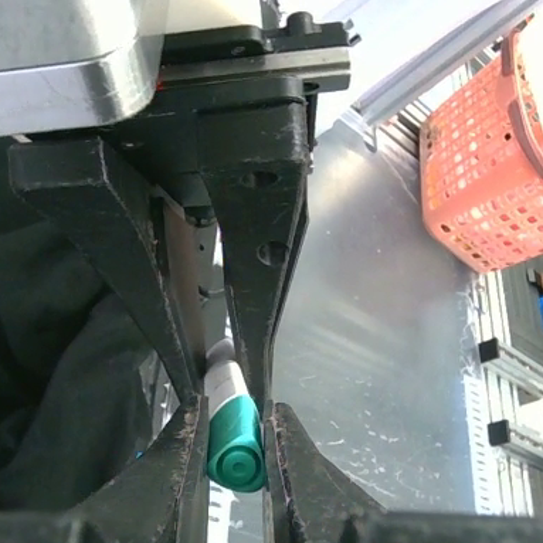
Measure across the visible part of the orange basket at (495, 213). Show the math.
Actual size ≈ 24.9 cm
Opposite edges: (456, 93), (522, 260)
Apparent size = sqrt((522 - 456)^2 + (260 - 93)^2) = 180 px
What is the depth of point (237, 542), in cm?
46.4
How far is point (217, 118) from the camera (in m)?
0.12
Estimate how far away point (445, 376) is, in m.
0.73
